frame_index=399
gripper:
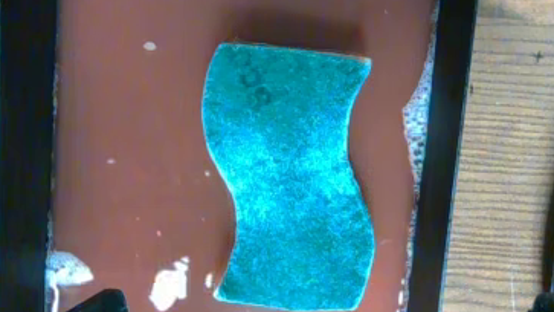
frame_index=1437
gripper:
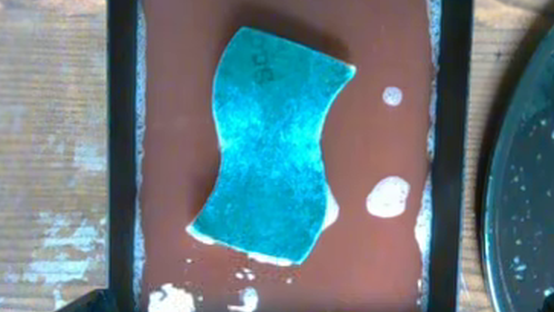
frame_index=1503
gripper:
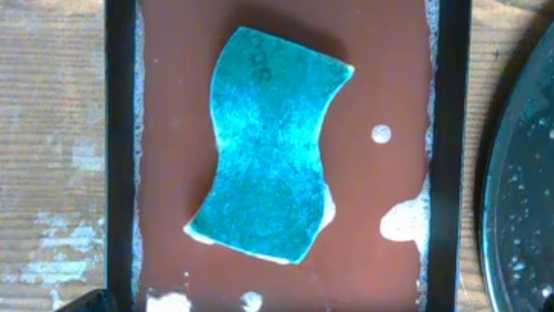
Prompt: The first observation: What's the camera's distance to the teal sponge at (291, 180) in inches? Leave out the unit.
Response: 8.5

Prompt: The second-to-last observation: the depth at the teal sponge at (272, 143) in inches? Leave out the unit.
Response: 10.4

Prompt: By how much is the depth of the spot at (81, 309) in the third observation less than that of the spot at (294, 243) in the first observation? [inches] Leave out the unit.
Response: 5.2

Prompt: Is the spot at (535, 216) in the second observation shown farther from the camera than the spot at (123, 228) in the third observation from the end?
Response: yes

